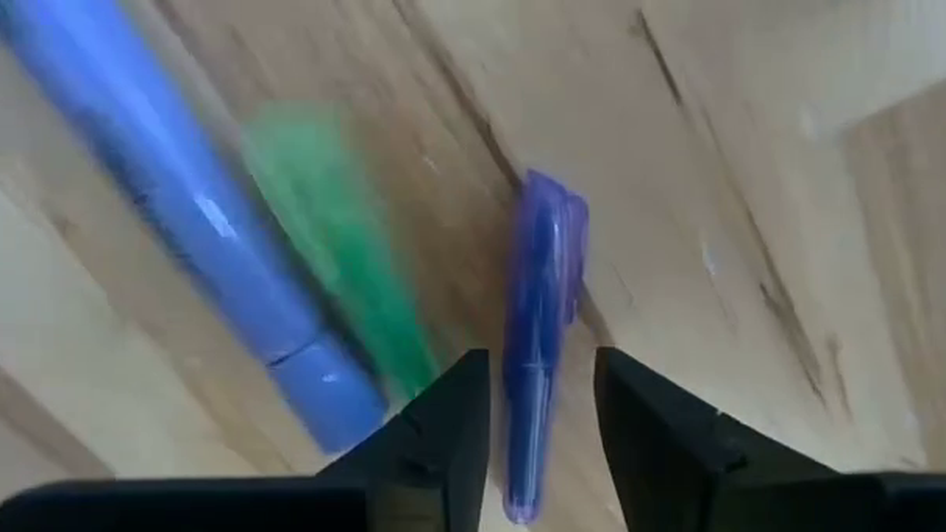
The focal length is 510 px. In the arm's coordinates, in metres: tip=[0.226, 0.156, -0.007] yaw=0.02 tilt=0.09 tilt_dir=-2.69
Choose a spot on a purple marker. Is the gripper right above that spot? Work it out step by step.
Purple marker: at (537, 336)
Spot straight below the gripper: (549, 367)
Gap right in the image ≈ -0.003 m
Gap up in the image ≈ 0.009 m
Image right, in the arm's axes = (cos(yaw), sin(yaw)) = (cos(0.02), sin(0.02)) = (1.000, 0.020)
Image up, in the arm's axes = (-sin(yaw), cos(yaw)) = (-0.020, 1.000)
Move = gap right × image right + gap up × image up = -0.003 × (1.000, 0.020) + 0.009 × (-0.020, 1.000) = (-0.003, 0.009) m
New position = tip + move = (0.226, 0.156) + (-0.003, 0.009) = (0.223, 0.165) m
Distance to move = √((-0.003)² + 0.009²) = 0.009 m
Lined up (within 0.02 m)? 0.009 < 0.02, so yes
